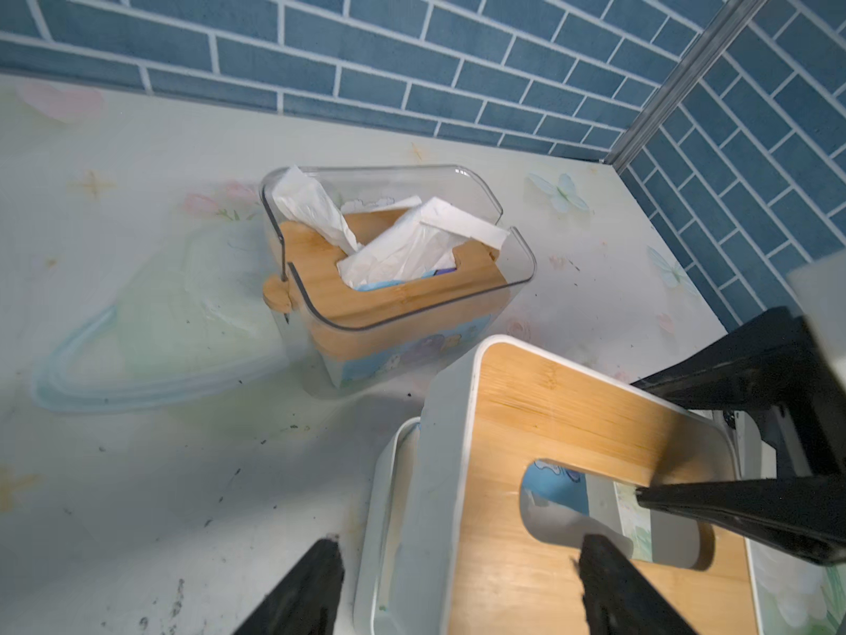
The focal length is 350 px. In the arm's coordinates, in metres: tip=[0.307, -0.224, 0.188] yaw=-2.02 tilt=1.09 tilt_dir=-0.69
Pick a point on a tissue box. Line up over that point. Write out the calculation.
Tissue box: pixel (378, 332)
Where the gripper would land: (441, 546)
Gap right in the picture ≈ -0.016 m
Gap up in the picture ≈ 0.110 m
Picture right, in the arm's axes = (cos(yaw), sin(yaw)) = (cos(-2.02), sin(-2.02)) = (-0.434, -0.901)
Picture up, in the arm's axes = (-sin(yaw), cos(yaw)) = (0.901, -0.434)
Move = gap right * picture right + gap up * picture up = -0.016 * (-0.434, -0.901) + 0.110 * (0.901, -0.434) = (0.106, -0.033) m
Goal = tip + move = (0.307, -0.224) + (0.106, -0.033) = (0.413, -0.257) m
Distance to move = sqrt(0.106^2 + (-0.033)^2) = 0.111 m
Lined up already (within 0.02 m)? 0.111 >= 0.02, so no
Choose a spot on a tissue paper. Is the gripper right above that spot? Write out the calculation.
Tissue paper: pixel (414, 245)
Where the gripper would land: (441, 546)
Gap right in the picture ≈ -0.002 m
Gap up in the picture ≈ 0.175 m
Picture right, in the arm's axes = (cos(yaw), sin(yaw)) = (cos(-2.02), sin(-2.02)) = (-0.434, -0.901)
Picture up, in the arm's axes = (-sin(yaw), cos(yaw)) = (0.901, -0.434)
Move = gap right * picture right + gap up * picture up = -0.002 * (-0.434, -0.901) + 0.175 * (0.901, -0.434) = (0.159, -0.074) m
Goal = tip + move = (0.307, -0.224) + (0.159, -0.074) = (0.466, -0.298) m
Distance to move = sqrt(0.159^2 + (-0.074)^2) = 0.175 m
Lined up (within 0.02 m)? 0.175 >= 0.02, so no
